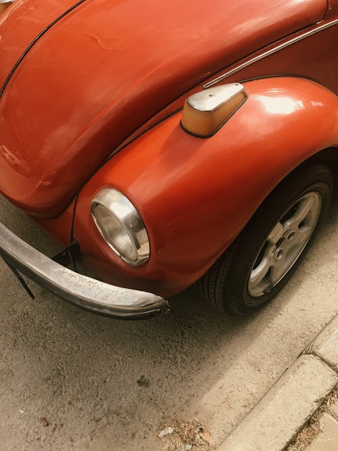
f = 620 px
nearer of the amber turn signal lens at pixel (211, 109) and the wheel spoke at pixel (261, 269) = The amber turn signal lens
